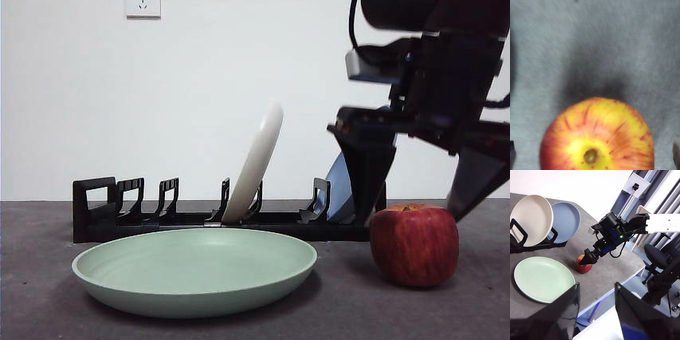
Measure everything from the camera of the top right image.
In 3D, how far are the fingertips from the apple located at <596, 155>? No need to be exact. 1 cm
